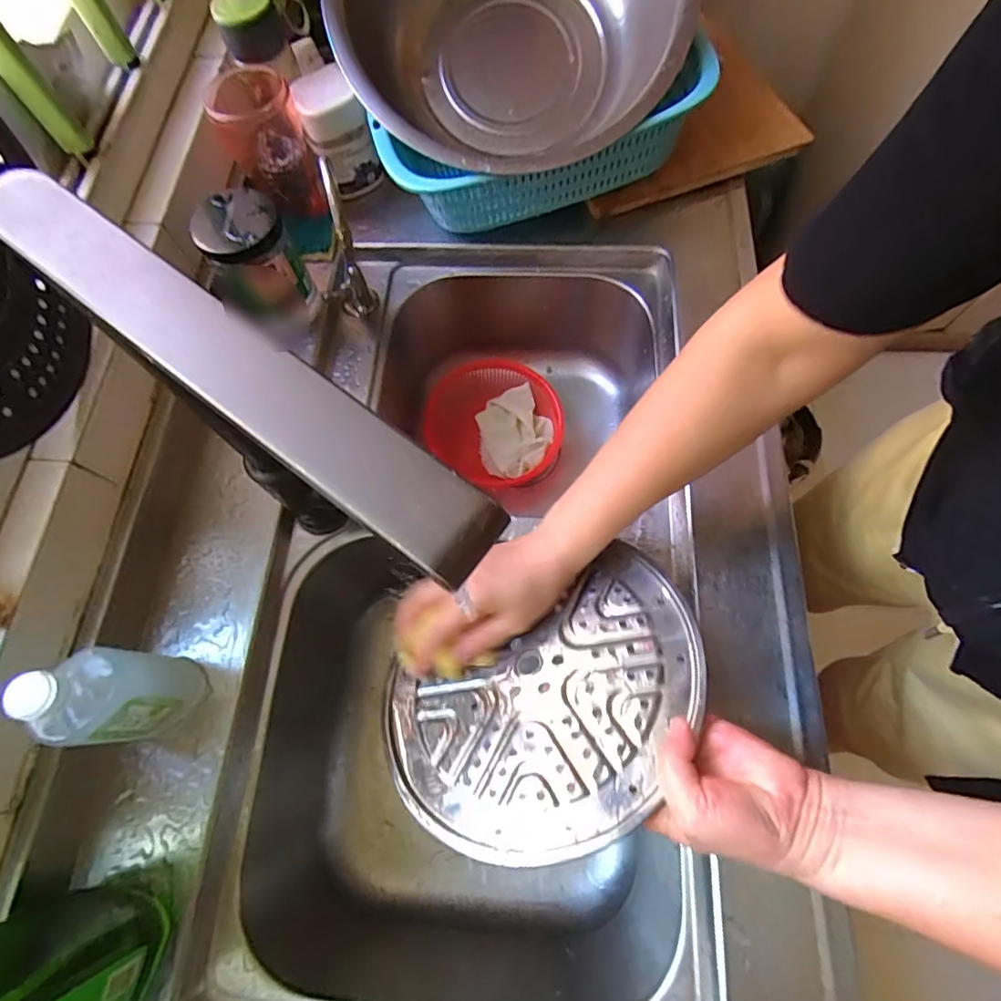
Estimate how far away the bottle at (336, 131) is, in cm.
61.1
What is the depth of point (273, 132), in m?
0.547
